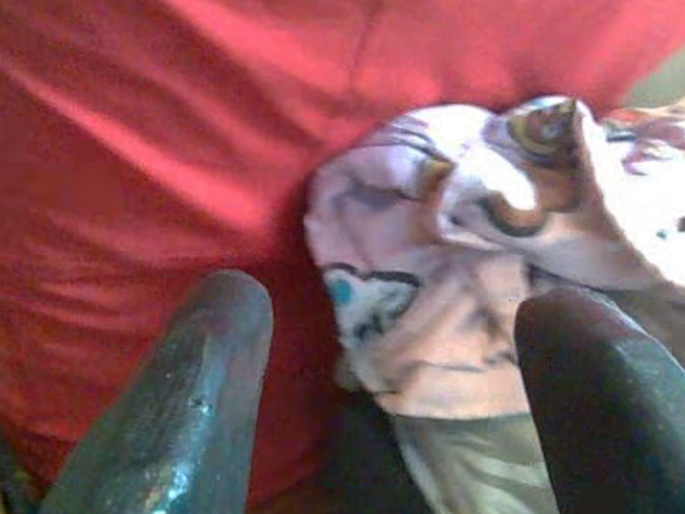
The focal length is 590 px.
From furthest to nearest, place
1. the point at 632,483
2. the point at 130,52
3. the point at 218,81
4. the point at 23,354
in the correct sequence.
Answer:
1. the point at 23,354
2. the point at 218,81
3. the point at 130,52
4. the point at 632,483

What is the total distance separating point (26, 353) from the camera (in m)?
0.50

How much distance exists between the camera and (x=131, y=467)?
0.185 ft

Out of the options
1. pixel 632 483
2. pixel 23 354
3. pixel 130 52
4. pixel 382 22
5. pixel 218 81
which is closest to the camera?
pixel 632 483

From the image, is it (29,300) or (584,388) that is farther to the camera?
(29,300)

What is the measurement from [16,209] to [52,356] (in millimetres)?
170

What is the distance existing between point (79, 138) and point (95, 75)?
4.7cm

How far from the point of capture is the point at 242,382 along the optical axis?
0.249ft

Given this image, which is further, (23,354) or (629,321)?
(23,354)

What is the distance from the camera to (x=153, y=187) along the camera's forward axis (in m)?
0.41

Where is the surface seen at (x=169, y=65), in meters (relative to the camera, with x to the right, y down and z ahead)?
(-0.100, -0.110, 0.339)

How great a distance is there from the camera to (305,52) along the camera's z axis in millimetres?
393

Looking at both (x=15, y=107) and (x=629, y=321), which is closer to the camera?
(x=629, y=321)

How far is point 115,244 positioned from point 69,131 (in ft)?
0.36

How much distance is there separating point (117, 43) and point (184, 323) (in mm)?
285

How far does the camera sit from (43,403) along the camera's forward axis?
546mm

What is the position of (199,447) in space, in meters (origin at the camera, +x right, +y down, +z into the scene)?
(-0.015, 0.020, 0.060)

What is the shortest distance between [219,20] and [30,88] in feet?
0.36

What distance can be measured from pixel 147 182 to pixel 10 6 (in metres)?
0.14

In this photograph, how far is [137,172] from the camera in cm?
39.2

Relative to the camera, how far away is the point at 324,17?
38.0cm

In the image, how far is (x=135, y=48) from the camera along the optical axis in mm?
322

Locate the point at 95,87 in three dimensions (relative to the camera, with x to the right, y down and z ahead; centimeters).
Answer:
(-14.0, -9.6, 33.2)
